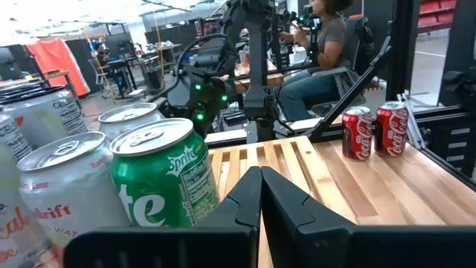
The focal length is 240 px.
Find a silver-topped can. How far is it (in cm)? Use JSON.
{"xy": [128, 116], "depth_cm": 22.2}
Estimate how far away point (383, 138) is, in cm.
56.9
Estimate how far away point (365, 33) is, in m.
1.848
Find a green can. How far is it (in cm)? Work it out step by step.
Pixel: (162, 173)
Endpoints: (116, 187), (210, 165)
Size in the image = √((210 - 116)² + (187 - 165)²) = 97 px
True size ≈ 5.8 cm
Distance from the camera = focal length × true size / size in the image = 240 × 5.8 / 97 = 14.4 cm
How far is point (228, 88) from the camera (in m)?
0.506
